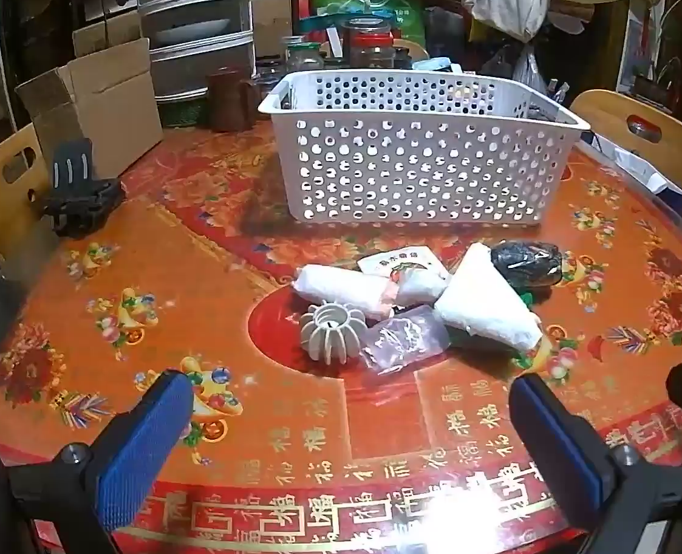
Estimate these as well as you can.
Is the table seen at (87,366) more in the foreground than the white basket seen at (421,165)?
Answer:
Yes
Taking depth into account, what's the distance between the white basket seen at (421,165) and the table seen at (87,366)? Tell me briefly.
Answer:
32.2 cm or so.
Not the pixel distance, the real one: how far is the gray ribbed ball seen at (331,331) from the spot at pixel (359,280)? Tell me briefly.
Answer:
roughly 5.4 cm
how far away is the spot at pixel (382,77) from the camera in this shot
Tell me briefly.
Answer:
The depth is 43.3 cm.
Could you estimate how far the spot at pixel (232,310) is from the camera? Tell me briefly.
Answer:
Looks like 28.9 cm.
Depth to the gray ribbed ball seen at (331,331), please. Tell me briefly.
Answer:
The depth is 22.8 cm.
